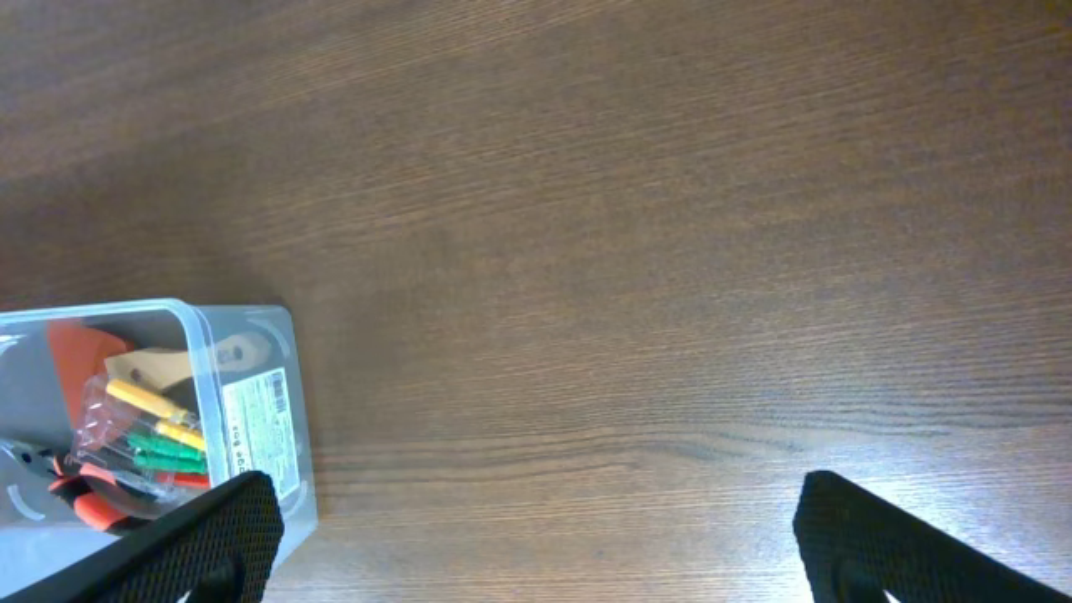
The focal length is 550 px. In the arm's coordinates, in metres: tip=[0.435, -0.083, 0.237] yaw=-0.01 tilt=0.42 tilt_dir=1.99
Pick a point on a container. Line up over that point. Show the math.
Container: at (243, 394)
Spot straight below the gripper: (607, 337)
Error right in the picture: about -0.203 m
Error up in the picture: about -0.030 m
Picture right, in the arm's axes = (cos(yaw), sin(yaw)) = (cos(-0.01), sin(-0.01)) = (1.000, -0.010)
Picture up, in the arm's axes = (-sin(yaw), cos(yaw)) = (0.010, 1.000)
Move = error right * picture right + error up * picture up = -0.203 * (1.000, -0.010) + (-0.030) * (0.010, 1.000) = (-0.203, -0.028) m
Target = tip + move = (0.435, -0.083) + (-0.203, -0.028) = (0.232, -0.111) m
Distance to move = sqrt((-0.203)^2 + (-0.028)^2) = 0.205 m
Already lined up (within 0.02 m)? 0.205 >= 0.02, so no
